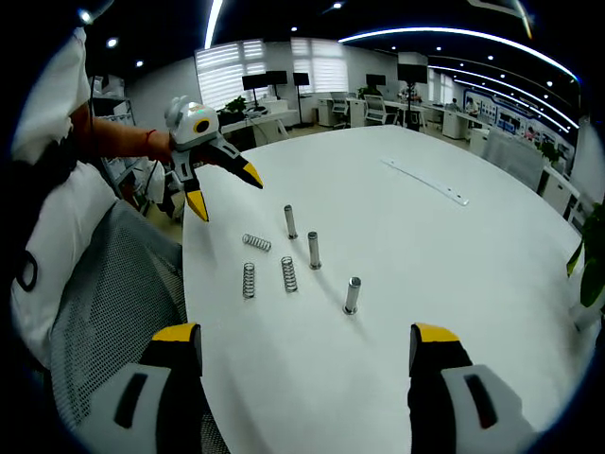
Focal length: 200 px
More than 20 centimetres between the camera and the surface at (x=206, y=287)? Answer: yes
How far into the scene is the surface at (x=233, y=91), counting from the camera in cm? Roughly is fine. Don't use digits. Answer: three hundred forty-two centimetres
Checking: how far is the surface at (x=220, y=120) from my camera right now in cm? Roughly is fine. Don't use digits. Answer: one hundred eighty-seven centimetres
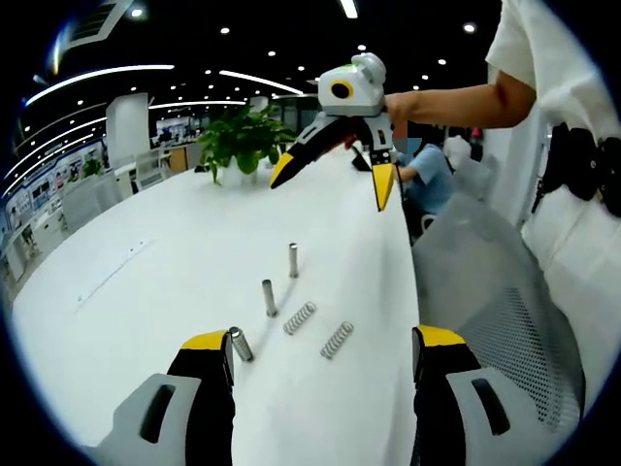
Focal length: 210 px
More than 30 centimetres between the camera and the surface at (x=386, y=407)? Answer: no
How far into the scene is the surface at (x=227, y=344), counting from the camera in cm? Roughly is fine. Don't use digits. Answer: nine centimetres
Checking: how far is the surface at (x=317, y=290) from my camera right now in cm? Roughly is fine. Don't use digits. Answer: thirty centimetres
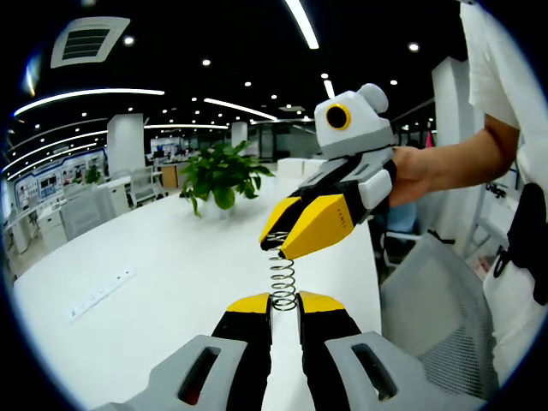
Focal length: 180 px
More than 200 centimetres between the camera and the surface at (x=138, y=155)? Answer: yes
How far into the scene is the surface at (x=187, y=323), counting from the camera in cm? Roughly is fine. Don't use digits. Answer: twenty-five centimetres
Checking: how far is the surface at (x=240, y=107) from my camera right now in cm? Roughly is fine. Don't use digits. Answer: five hundred six centimetres
